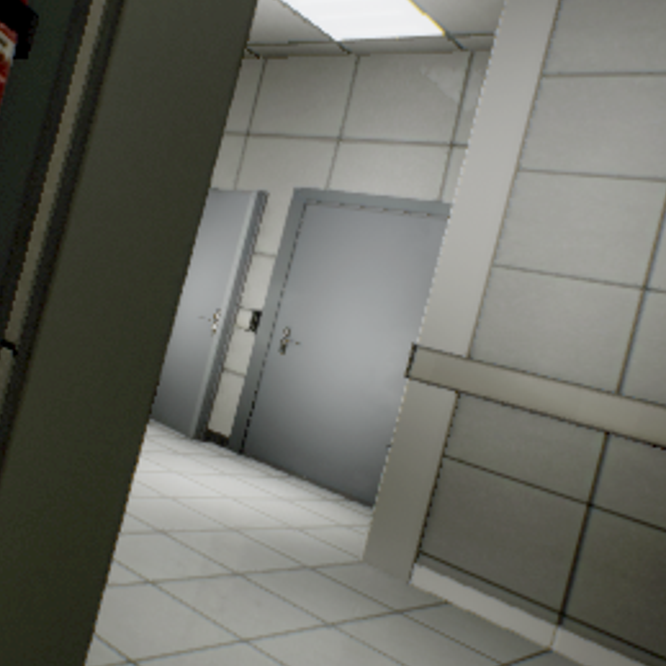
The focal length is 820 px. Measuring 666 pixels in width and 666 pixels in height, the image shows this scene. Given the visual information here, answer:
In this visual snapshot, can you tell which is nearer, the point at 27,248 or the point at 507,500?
the point at 27,248

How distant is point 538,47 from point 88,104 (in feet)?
12.0

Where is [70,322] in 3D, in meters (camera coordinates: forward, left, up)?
(0.94, 0.31, 0.01)

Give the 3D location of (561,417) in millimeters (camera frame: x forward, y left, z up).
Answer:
(3780, -1006, -377)

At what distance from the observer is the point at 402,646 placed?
3167mm

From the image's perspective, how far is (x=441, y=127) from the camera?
5949mm

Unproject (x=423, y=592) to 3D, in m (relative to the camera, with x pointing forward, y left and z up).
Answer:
(4.00, -0.41, -1.24)

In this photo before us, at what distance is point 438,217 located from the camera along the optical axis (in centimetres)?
584

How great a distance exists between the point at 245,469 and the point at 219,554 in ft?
7.45

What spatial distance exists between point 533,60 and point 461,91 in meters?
1.77

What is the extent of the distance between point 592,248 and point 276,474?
309 centimetres

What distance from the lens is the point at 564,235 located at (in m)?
3.97

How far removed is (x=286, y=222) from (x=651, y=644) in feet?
13.7

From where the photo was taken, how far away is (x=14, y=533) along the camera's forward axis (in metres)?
0.94

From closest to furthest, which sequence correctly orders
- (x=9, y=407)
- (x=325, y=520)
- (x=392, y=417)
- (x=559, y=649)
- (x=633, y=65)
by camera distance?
(x=9, y=407) < (x=559, y=649) < (x=633, y=65) < (x=325, y=520) < (x=392, y=417)

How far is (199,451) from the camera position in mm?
6173

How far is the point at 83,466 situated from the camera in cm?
100

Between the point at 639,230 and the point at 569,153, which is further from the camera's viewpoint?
the point at 569,153

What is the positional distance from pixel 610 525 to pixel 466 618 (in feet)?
2.48

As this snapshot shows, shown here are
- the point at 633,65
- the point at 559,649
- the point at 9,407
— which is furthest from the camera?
the point at 633,65

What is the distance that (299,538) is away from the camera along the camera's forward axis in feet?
14.3

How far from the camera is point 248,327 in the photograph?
21.7 feet

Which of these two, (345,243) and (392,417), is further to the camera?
(345,243)
